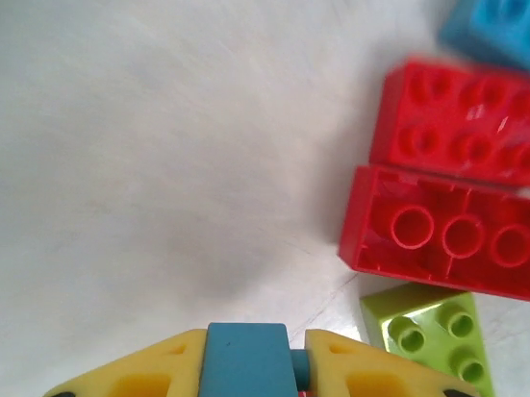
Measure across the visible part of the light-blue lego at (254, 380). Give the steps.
Physical size: about 1.7 cm
Endpoints: (200, 380), (295, 380)
Size in pixels = 295 - 200 = 95 px
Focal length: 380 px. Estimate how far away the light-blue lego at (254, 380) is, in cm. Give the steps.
Distance = focal length * physical size / size in pixels = 380 * 1.7 / 95 = 6.8 cm
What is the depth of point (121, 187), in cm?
12.8
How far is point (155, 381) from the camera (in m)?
0.07
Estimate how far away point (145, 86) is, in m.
0.12
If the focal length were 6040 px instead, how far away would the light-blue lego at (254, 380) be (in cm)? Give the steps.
Distance = focal length * physical size / size in pixels = 6040 * 1.7 / 95 = 108.1 cm
